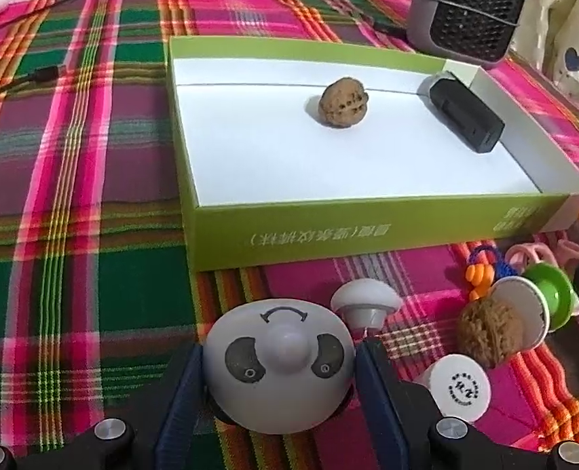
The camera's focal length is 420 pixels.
estimated 3D distance, the grey panda-faced dome at (x=279, y=366) to pixel (x=309, y=297)	2 inches
the grey panda-faced dome at (x=279, y=366) depth (from camera)	4 inches
pixel (x=209, y=174) z distance from camera	8 inches
